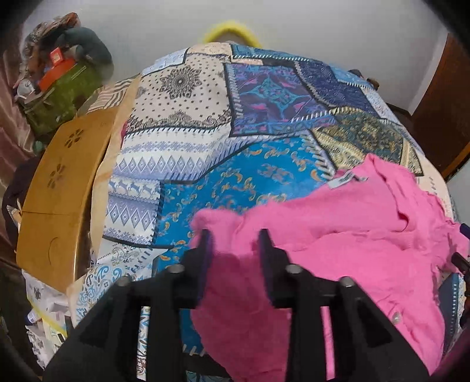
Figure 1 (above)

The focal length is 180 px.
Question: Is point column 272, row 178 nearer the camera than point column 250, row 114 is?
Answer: Yes.

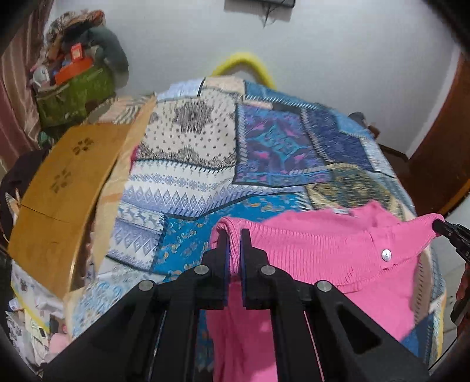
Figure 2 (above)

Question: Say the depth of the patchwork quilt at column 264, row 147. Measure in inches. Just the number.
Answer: 15.1

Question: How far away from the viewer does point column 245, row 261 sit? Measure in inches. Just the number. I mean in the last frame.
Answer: 3.4

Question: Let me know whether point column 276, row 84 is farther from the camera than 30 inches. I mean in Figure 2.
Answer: Yes.

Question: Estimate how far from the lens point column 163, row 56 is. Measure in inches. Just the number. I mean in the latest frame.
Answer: 35.8

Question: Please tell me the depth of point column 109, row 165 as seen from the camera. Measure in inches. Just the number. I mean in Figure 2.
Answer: 14.0

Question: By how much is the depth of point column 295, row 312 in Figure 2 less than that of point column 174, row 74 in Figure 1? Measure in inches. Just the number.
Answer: 11.8

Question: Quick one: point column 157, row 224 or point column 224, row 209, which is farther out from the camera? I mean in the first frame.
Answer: point column 157, row 224

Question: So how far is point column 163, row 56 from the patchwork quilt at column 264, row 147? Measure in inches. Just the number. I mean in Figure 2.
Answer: 43.9

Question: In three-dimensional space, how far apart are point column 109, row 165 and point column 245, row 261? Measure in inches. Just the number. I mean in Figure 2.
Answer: 16.6

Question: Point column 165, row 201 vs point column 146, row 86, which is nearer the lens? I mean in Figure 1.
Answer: point column 165, row 201

